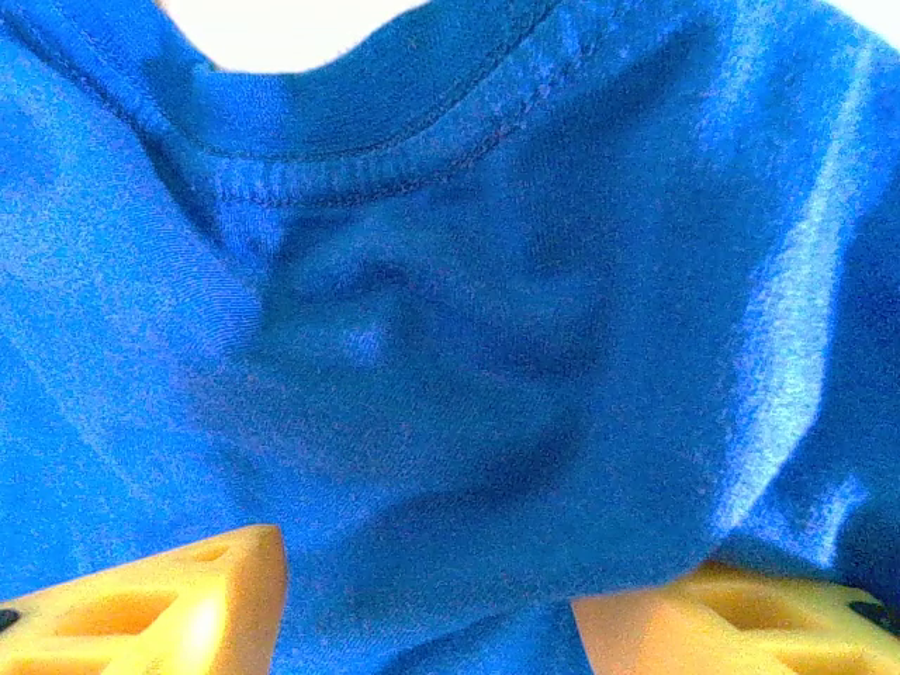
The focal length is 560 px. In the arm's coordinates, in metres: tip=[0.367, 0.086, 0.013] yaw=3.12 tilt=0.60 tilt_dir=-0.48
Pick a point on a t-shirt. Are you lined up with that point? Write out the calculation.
T-shirt: at (504, 303)
Where the gripper would land if it went straight down: (454, 552)
Gap right in the image: about 0.004 m
Gap up in the image: about 0.041 m
Image right, in the arm's axes = (cos(yaw), sin(yaw)) = (cos(3.12), sin(3.12)) = (-1.000, 0.022)
Image up, in the arm's axes = (-sin(yaw), cos(yaw)) = (-0.022, -1.000)
Move = gap right * image right + gap up * image up = 0.004 * (-1.000, 0.022) + 0.041 * (-0.022, -1.000) = (-0.005, -0.041) m
Goal = tip + move = (0.367, 0.086) + (-0.005, -0.041) = (0.362, 0.045) m
Distance to move = sqrt((-0.005)^2 + (-0.041)^2) = 0.041 m
Lined up (within 0.02 m)? 0.041 >= 0.02, so no
